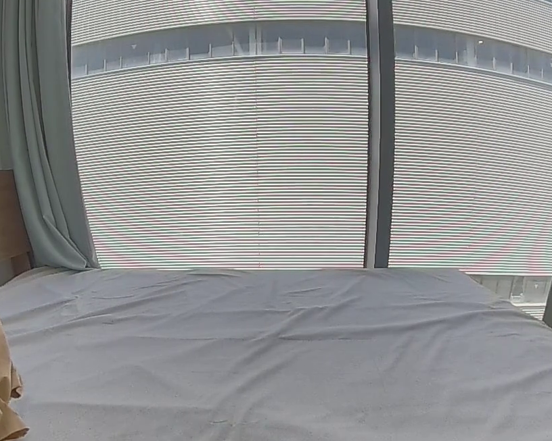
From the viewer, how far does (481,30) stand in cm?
138.5

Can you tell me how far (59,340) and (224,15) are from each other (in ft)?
4.704

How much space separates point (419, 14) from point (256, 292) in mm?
1346

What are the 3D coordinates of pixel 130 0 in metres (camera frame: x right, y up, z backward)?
(-0.639, 1.035, -1.440)

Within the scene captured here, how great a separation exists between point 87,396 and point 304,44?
152.8cm

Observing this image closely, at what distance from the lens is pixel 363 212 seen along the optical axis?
5.216 ft

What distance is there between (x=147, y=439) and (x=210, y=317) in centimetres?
48.8

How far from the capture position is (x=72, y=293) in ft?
3.606

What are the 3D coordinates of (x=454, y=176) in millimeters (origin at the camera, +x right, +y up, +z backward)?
(761, 208, -1439)

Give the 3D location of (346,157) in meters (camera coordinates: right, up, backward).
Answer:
(0.312, 0.286, -1.563)

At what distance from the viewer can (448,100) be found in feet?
4.635

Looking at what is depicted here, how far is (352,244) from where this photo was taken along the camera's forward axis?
1.598 metres

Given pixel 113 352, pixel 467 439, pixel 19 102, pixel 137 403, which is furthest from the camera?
pixel 19 102

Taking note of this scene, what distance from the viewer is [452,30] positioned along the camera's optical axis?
1.389 metres

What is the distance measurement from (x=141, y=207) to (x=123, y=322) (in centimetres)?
75.7

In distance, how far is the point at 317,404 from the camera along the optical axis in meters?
0.524

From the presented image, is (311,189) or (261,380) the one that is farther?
(311,189)

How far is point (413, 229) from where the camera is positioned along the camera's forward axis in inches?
57.62

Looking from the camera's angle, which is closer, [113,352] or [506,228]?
[113,352]

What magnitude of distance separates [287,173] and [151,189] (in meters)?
0.602

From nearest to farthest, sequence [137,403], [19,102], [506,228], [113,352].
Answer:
[137,403] → [113,352] → [19,102] → [506,228]

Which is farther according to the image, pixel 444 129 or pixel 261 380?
pixel 444 129

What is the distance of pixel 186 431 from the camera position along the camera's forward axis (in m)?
0.453
